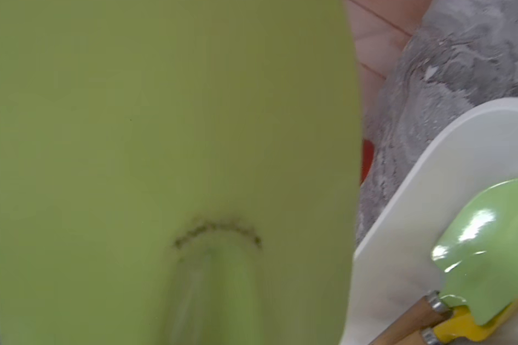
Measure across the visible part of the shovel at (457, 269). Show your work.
Actual span: about 6.7 cm
Edges: (433, 247), (501, 311)
Apparent span = sqrt((501 - 433)^2 + (311 - 247)^2) = 93 px
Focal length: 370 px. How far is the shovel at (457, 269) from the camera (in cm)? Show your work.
Depth = focal length * actual span / apparent span = 370 * 6.7 / 93 = 26.7 cm
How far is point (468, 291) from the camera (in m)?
0.262
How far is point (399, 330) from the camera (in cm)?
29.9
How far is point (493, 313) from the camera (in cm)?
24.0
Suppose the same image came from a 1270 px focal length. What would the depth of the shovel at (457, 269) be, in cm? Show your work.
Depth = focal length * actual span / apparent span = 1270 * 6.7 / 93 = 91.5 cm
